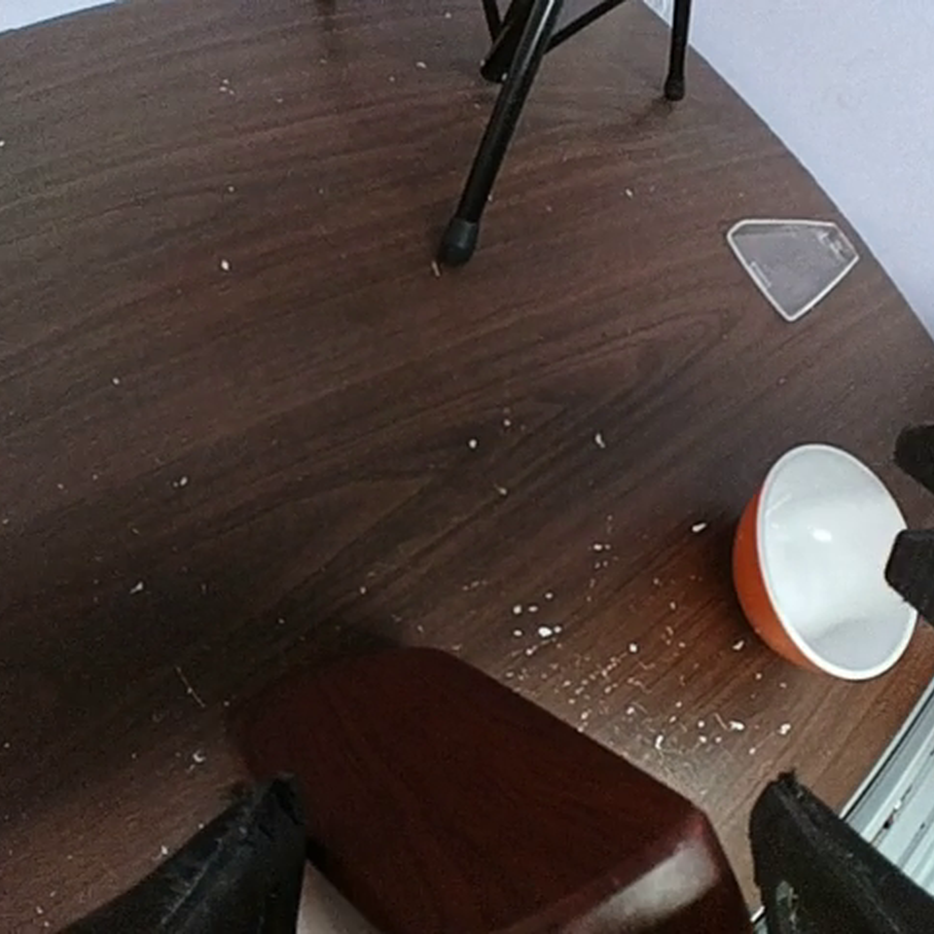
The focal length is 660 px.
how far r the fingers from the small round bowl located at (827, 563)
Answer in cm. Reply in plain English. About 28.8cm from the small round bowl located at (827, 563).
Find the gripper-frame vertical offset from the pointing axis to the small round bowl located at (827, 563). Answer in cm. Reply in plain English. The TCP, moving up or down in the gripper frame to center on the small round bowl located at (827, 563), needs to go 9.0cm down.
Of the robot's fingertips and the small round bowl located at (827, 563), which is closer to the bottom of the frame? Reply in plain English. The robot's fingertips are nearer the bottom of the frame than the small round bowl located at (827, 563).
